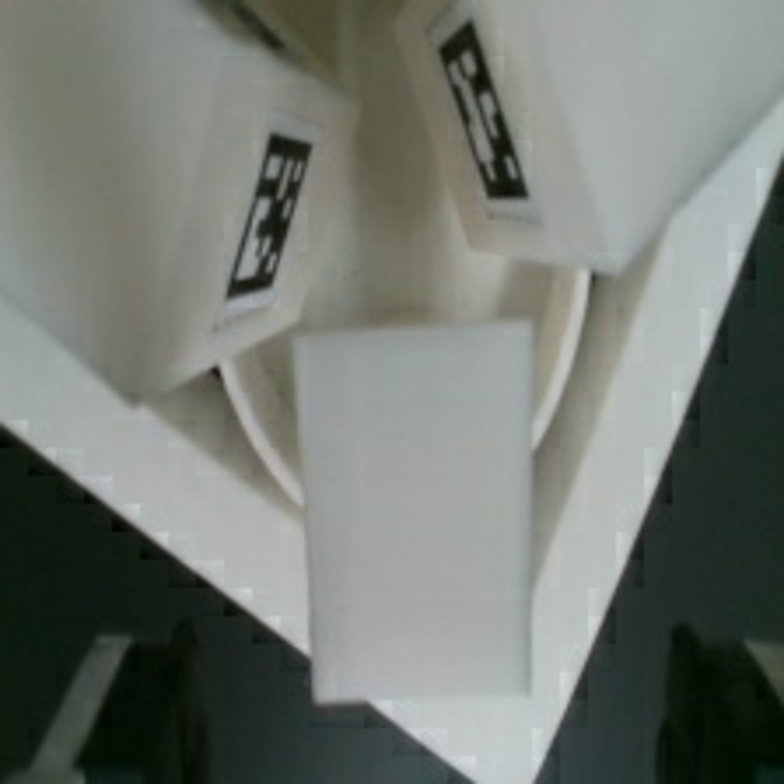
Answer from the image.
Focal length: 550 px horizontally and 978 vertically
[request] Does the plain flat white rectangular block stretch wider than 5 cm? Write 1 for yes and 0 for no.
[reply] 0
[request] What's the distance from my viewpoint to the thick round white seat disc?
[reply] Somewhere near 14.4 cm.
